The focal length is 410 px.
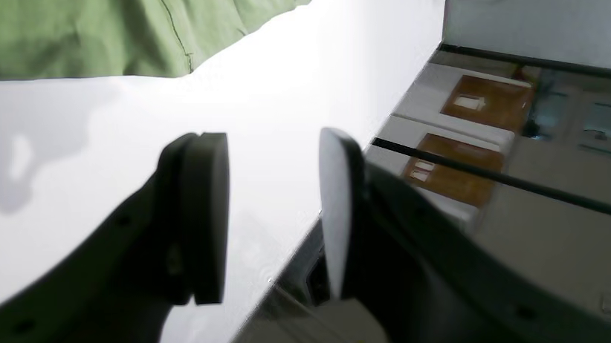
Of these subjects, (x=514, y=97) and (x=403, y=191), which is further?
(x=514, y=97)

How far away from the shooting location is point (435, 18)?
2.313 ft

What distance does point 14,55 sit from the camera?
19.6 cm

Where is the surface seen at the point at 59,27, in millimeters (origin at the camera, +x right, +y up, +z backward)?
(-133, 78, -209)

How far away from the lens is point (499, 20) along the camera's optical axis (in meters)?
0.709

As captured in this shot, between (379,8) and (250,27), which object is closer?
(250,27)

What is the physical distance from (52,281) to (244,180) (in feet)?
1.163

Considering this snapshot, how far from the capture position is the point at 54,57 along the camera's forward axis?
212 mm

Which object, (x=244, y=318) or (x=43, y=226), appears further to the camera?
(x=244, y=318)

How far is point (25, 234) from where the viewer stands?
238 millimetres

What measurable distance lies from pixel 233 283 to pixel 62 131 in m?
0.295

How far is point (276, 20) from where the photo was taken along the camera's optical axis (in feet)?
1.176

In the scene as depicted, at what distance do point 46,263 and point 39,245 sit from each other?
17mm

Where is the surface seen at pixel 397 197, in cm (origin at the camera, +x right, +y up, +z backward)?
(1.9, -0.5, -8.5)

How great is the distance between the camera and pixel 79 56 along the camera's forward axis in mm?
223

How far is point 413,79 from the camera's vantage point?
732 millimetres

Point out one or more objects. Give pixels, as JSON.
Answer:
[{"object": "room floor", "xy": [540, 236]}]

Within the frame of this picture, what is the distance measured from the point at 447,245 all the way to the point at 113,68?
237 millimetres
